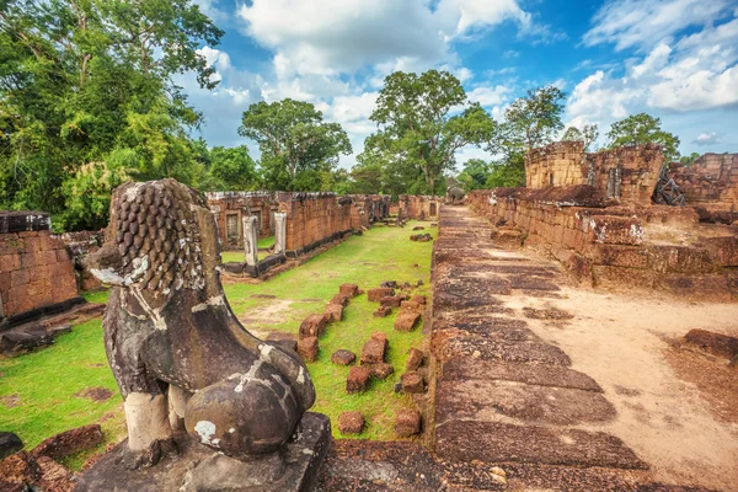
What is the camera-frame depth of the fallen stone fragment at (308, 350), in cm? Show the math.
Edges: (308, 336), (308, 361)
Real size across the line of sight ≈ 33.3 cm
Size in pixels = 361 − 336 = 25 px
Focal length ≈ 360 px
Distance = focal length × real size / size in pixels = 360 × 33.3 / 25 = 479.5 cm
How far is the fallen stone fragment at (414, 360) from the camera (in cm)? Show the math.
Edges: (413, 347), (413, 370)
Real size across the line of sight ≈ 27.3 cm
Size in pixels = 370 − 347 = 23 px
Distance = focal length × real size / size in pixels = 360 × 27.3 / 23 = 427.3 cm
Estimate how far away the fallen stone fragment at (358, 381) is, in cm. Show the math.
Edges: (358, 365), (358, 392)
Real size across the line of sight ≈ 30.7 cm
Size in pixels = 392 − 365 = 27 px
Distance = focal length × real size / size in pixels = 360 × 30.7 / 27 = 409.3 cm
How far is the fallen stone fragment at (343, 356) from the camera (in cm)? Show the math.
Edges: (331, 355), (356, 359)
Real size across the line of sight ≈ 32.6 cm
Size in pixels = √((356 − 331)² + (359 − 355)²) = 25 px
Distance = focal length × real size / size in pixels = 360 × 32.6 / 25 = 469.4 cm
